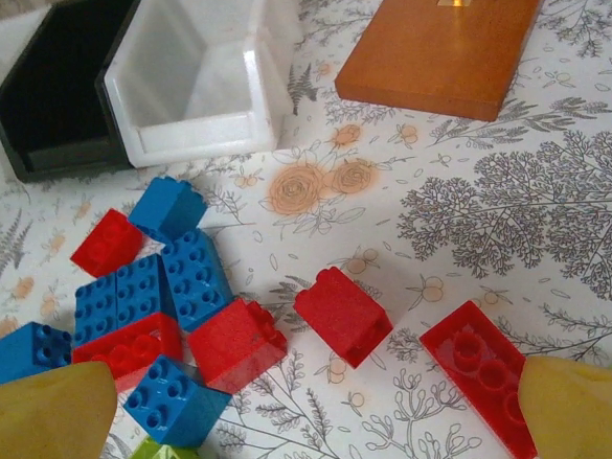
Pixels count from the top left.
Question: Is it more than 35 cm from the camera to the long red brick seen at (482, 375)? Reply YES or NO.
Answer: NO.

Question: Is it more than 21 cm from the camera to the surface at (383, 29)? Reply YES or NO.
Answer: YES.

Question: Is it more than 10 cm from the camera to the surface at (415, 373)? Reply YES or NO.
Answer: YES.

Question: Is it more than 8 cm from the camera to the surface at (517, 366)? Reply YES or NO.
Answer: YES.

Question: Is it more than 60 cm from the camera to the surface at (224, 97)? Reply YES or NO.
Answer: NO.

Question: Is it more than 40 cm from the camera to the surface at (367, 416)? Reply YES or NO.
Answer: NO.

